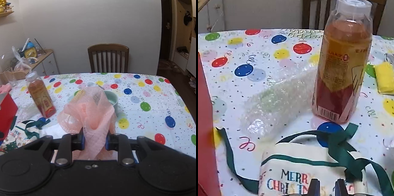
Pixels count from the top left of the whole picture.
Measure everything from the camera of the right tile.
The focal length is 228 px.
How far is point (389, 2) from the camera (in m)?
1.183
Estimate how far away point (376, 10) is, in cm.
112.1
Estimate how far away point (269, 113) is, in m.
0.338
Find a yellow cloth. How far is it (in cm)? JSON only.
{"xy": [385, 78], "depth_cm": 44.4}
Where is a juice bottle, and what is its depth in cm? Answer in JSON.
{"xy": [344, 65], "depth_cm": 28.7}
